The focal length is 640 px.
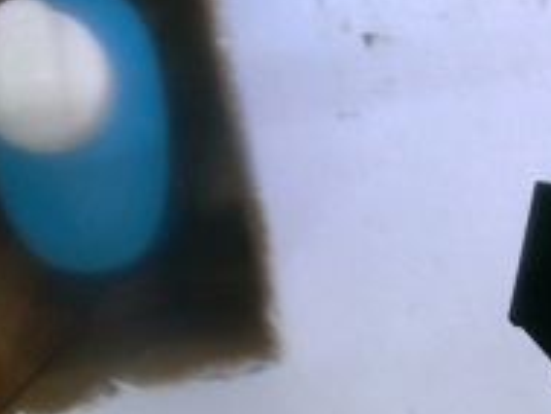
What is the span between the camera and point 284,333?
33.9 centimetres

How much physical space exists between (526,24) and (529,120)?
49 mm

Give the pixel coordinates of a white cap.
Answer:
(45,74)

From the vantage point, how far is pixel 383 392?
0.34 meters

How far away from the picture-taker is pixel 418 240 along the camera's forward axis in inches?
13.47

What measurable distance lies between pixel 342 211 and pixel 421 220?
0.132 feet

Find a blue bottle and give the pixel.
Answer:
(80, 147)

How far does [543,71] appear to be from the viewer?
1.127 ft

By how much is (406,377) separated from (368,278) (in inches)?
2.16

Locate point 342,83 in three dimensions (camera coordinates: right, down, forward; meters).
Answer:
(0.034, -0.065, 0.338)

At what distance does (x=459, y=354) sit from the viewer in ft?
1.13

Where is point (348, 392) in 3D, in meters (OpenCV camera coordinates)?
(0.036, 0.096, 0.342)

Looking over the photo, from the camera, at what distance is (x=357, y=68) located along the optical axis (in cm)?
33.8

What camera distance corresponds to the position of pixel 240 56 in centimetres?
33.3

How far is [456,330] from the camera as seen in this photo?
345 mm

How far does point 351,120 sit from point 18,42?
225 millimetres
